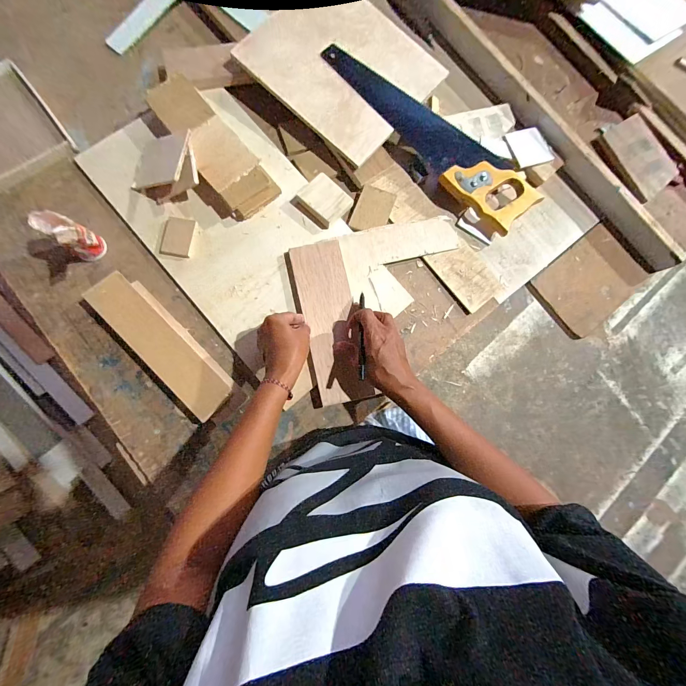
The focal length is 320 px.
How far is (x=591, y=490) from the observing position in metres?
1.275

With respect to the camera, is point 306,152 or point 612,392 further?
point 612,392

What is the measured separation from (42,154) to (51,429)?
981 millimetres

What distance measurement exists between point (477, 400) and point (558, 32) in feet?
3.561

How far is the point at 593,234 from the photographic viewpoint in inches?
21.34

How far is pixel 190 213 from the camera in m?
0.483

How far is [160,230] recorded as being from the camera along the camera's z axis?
0.474 m

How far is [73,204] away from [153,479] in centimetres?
42.2

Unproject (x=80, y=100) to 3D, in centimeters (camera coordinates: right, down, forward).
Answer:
(-41.0, -37.9, 49.5)

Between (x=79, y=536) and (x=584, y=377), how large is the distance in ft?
6.526

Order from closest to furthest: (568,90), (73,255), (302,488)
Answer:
(302,488), (73,255), (568,90)

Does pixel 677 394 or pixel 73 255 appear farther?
pixel 677 394

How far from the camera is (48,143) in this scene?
47.6 centimetres

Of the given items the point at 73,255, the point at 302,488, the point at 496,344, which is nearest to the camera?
the point at 302,488

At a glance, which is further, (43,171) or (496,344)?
(496,344)

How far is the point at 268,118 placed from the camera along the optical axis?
1.716 ft

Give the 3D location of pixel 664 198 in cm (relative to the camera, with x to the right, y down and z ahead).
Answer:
(55.5, -25.0, 54.8)

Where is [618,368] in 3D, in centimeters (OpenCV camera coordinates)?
(119.7, 10.9, 137.8)

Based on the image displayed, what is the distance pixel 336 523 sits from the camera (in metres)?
0.235

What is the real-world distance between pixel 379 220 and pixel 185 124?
0.323m

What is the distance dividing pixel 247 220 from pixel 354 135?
0.696 feet

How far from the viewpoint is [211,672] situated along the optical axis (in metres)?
0.168

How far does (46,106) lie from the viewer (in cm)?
48.1
